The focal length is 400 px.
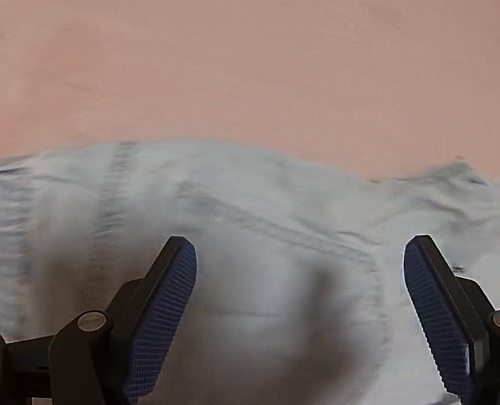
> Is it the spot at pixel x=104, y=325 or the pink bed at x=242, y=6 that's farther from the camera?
pink bed at x=242, y=6
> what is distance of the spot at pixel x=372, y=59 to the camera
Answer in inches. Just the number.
10.3
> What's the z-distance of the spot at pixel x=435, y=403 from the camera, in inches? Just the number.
6.9
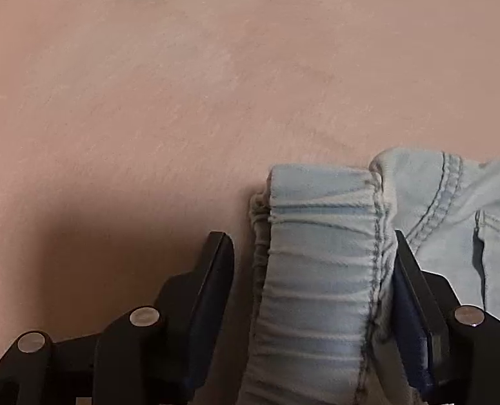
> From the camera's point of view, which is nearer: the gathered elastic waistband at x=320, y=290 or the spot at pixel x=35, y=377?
spot at pixel x=35, y=377
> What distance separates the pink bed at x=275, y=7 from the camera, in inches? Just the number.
6.6
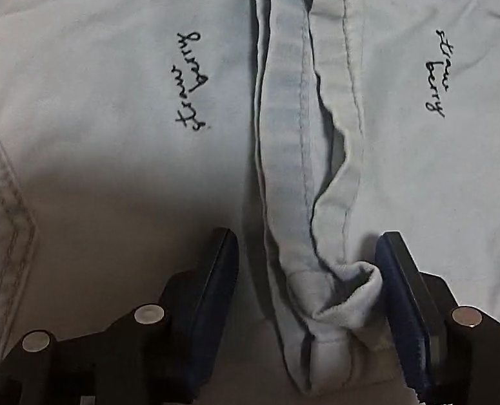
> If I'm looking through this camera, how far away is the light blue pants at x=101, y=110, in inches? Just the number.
4.6
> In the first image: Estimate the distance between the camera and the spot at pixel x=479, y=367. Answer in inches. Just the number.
2.6
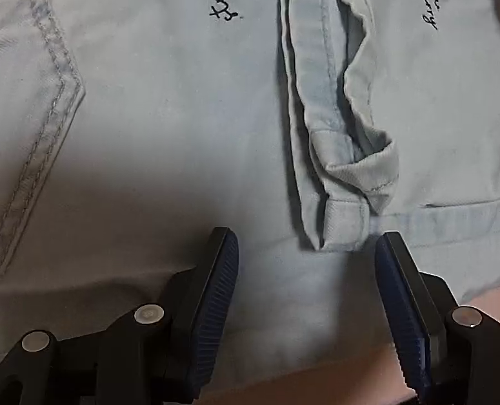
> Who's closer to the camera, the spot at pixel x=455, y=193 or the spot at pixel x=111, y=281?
spot at pixel x=111, y=281
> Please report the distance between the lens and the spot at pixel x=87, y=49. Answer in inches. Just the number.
4.5
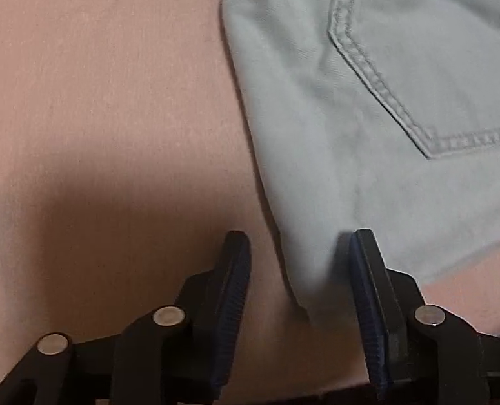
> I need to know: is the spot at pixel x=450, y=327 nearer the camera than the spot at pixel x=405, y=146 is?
Yes.
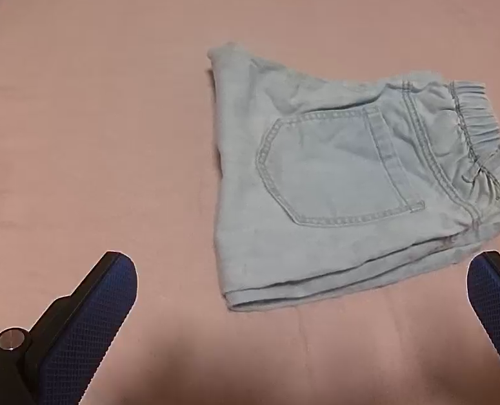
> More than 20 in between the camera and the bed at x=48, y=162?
No.
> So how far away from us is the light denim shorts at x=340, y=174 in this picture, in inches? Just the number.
11.4
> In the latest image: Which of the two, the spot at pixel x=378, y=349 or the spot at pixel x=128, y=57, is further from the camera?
spot at pixel x=128, y=57
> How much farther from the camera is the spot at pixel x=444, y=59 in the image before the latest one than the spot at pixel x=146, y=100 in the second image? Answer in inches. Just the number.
1.1
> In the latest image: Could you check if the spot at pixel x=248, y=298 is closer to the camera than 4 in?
No.
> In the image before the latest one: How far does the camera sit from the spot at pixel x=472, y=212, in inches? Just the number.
6.3
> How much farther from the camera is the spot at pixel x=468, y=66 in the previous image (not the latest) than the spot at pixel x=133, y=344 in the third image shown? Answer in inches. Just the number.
3.9
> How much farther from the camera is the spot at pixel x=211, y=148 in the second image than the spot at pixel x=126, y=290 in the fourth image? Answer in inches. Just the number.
1.2
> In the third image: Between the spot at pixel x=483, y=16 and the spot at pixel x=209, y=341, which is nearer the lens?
spot at pixel x=209, y=341
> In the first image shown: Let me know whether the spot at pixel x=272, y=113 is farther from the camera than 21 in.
No.
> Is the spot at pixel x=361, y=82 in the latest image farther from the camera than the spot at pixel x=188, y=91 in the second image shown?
Yes.
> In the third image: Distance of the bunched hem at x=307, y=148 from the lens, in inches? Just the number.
5.0
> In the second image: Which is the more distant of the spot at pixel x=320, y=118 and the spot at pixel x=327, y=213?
spot at pixel x=320, y=118
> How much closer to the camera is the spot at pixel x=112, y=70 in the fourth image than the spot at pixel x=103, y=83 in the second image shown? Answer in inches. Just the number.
1.0
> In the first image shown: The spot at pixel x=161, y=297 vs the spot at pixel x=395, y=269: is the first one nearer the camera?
Yes.
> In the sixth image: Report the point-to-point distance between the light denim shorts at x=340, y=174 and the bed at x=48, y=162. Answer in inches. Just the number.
9.0
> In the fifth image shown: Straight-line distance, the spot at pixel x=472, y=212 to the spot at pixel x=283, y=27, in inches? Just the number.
4.5
